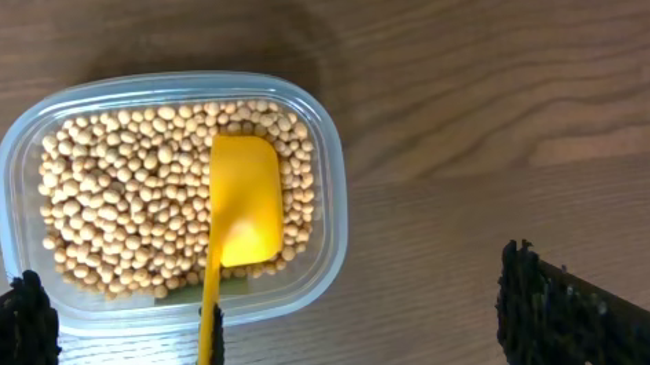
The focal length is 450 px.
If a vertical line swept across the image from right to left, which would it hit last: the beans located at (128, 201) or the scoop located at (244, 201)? the beans
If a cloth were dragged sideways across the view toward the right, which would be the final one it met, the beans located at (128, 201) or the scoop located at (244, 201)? the scoop
